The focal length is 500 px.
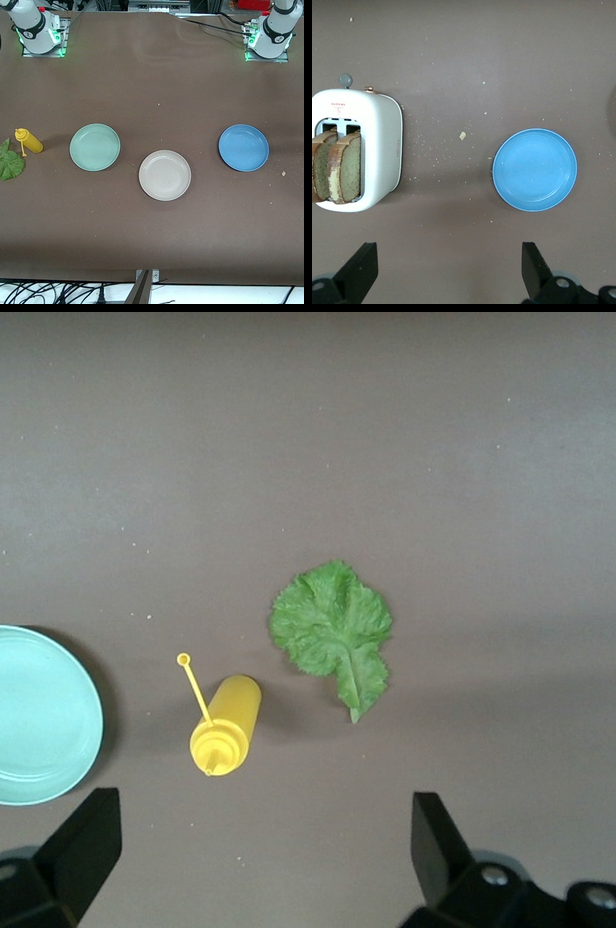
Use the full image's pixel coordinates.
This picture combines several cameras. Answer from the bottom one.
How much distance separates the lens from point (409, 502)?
20.15 inches

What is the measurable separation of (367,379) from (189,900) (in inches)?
24.06

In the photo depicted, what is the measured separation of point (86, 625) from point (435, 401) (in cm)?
43.1

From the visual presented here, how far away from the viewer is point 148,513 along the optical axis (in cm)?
51.2

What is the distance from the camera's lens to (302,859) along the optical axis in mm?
572

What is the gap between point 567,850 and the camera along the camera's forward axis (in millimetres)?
571

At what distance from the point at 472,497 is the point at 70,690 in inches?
18.66

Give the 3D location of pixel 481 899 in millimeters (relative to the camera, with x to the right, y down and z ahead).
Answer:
(34, 55, 97)

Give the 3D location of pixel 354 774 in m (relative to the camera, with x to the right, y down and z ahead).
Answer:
(0.052, 0.174, 0.557)

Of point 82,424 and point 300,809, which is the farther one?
point 300,809

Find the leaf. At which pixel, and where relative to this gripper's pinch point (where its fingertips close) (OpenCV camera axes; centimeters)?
(332, 631), offset (3.8, -4.8, 35.9)

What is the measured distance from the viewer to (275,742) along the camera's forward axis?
1.807ft

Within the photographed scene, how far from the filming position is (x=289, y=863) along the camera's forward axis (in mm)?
573

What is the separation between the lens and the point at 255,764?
1.819 ft

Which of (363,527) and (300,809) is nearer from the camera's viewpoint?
(363,527)

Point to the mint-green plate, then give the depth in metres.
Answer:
(5, 712), 0.538 metres

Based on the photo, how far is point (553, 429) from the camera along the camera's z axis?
0.501 m

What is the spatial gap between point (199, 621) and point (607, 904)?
47.2 centimetres

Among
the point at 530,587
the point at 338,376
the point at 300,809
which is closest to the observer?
the point at 338,376
